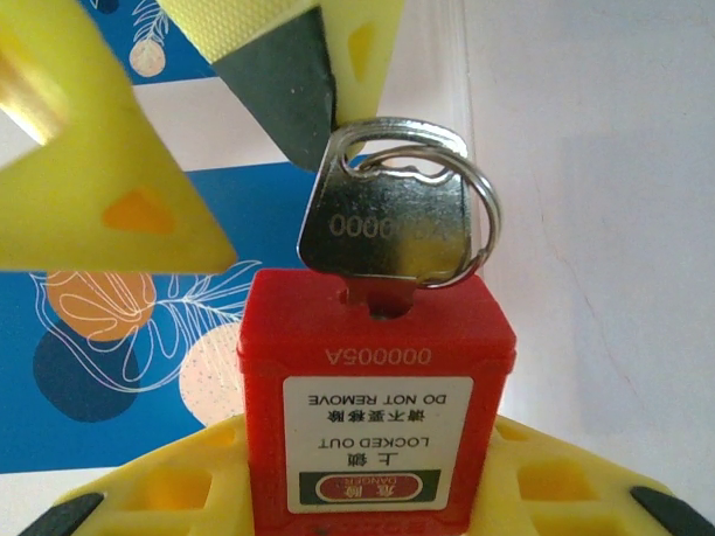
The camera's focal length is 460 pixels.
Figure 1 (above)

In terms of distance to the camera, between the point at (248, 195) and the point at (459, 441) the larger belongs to the point at (248, 195).
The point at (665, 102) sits 22 cm from the camera.
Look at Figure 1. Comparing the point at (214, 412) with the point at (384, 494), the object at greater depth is the point at (214, 412).
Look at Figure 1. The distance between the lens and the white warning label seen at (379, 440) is 7 cm.
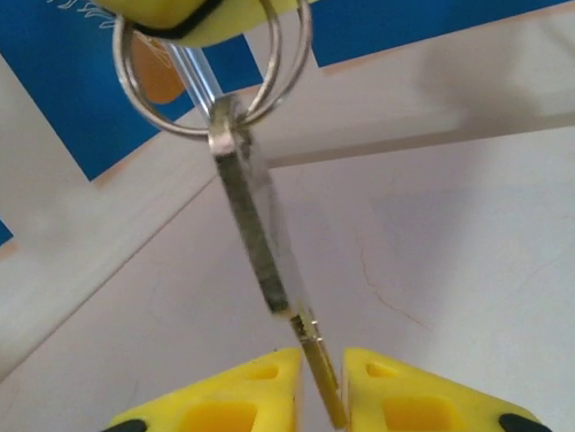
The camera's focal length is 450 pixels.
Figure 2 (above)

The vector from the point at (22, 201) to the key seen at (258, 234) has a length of 63 cm.
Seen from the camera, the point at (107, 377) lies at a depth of 48 cm.
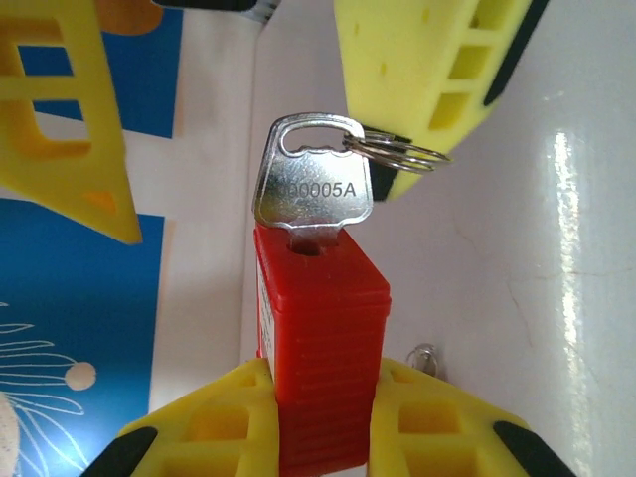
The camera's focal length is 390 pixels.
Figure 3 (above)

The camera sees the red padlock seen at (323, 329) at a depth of 7 cm.
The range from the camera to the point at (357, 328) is 7 cm.
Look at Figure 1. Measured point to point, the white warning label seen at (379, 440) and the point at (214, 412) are 65 cm apart.
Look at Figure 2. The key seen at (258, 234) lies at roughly 6 cm from the camera.
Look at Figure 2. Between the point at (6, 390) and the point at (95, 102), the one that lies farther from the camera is the point at (95, 102).
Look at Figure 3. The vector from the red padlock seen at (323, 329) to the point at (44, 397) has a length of 59 cm.
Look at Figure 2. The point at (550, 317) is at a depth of 31 cm.
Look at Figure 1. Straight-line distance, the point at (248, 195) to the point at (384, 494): 60 cm.
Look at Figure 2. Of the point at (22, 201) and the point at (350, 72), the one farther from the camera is the point at (350, 72).
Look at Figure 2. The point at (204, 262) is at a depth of 60 cm.
